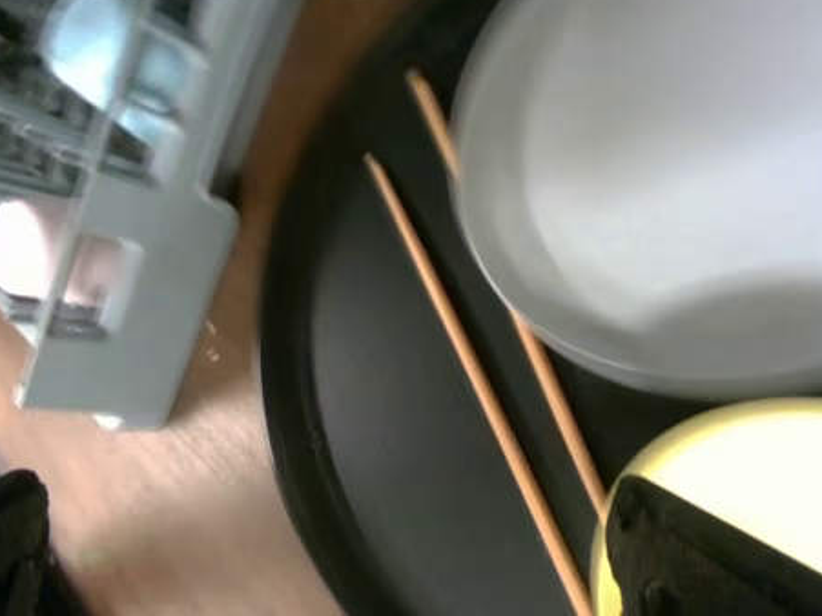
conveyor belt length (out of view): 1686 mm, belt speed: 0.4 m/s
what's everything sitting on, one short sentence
It all appears to be on a brown, wood-coloured surface.
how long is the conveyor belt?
1686 mm
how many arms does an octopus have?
eight arms
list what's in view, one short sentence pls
I can see two thin wooden sticks, a round black tray, a grey-white dish, a pale yellow round item, a grey rack-like object and black gripper parts.
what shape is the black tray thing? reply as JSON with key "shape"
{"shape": "round"}
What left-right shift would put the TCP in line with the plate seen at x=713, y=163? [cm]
14.3 centimeters to the right
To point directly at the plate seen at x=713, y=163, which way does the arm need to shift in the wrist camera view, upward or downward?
up
